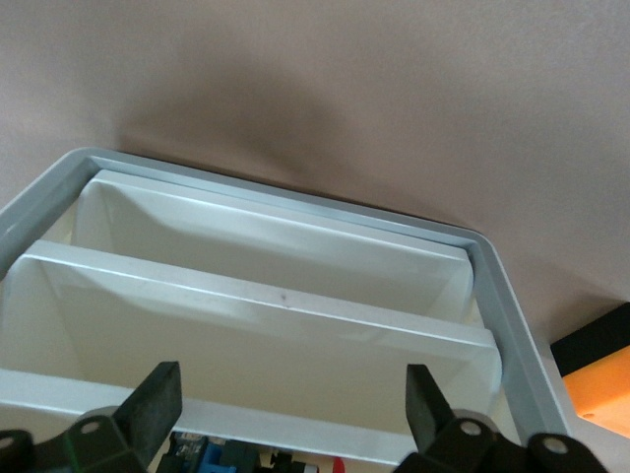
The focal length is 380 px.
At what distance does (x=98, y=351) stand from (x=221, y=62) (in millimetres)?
189

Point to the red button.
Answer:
(339, 463)

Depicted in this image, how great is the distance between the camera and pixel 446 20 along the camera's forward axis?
186 mm

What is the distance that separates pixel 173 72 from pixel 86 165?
0.081 meters

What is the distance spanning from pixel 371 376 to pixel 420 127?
0.151m

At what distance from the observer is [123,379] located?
0.256m

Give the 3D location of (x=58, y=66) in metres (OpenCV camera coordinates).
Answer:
(-0.152, -0.102, 0.221)

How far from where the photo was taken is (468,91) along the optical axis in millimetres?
207

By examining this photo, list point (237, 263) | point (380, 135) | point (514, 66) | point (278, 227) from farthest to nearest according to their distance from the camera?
point (237, 263)
point (278, 227)
point (380, 135)
point (514, 66)

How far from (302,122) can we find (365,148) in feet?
0.136

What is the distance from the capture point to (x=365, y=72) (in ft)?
0.676

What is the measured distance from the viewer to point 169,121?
0.237 m

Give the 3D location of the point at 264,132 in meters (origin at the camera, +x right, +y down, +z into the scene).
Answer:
(-0.033, -0.067, 0.236)

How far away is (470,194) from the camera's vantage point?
0.249 m

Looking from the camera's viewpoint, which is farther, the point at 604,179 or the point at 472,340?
the point at 604,179

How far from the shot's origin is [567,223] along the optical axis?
25.5cm

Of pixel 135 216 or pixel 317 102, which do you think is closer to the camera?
pixel 317 102

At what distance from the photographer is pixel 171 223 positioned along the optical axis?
0.257 meters
